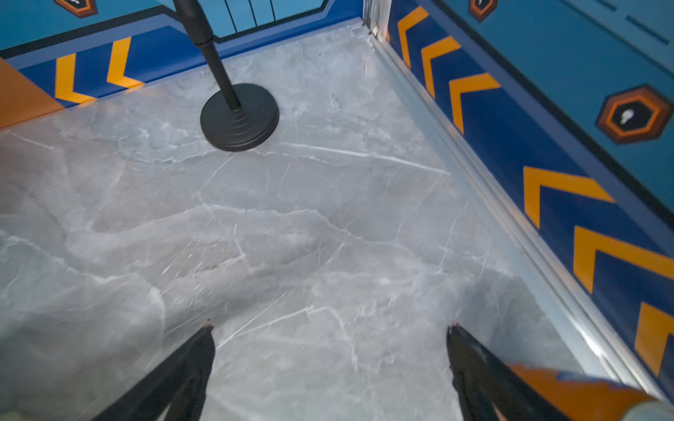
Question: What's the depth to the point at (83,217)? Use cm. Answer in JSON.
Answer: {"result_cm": 30.9}

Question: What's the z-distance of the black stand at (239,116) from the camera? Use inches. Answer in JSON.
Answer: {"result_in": 13.7}

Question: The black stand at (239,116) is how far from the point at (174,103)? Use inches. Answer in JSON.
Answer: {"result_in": 5.3}

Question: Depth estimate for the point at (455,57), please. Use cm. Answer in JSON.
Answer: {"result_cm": 36.0}

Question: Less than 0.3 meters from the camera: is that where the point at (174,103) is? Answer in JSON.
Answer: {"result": false}

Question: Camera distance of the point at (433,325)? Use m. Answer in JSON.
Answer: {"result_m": 0.242}

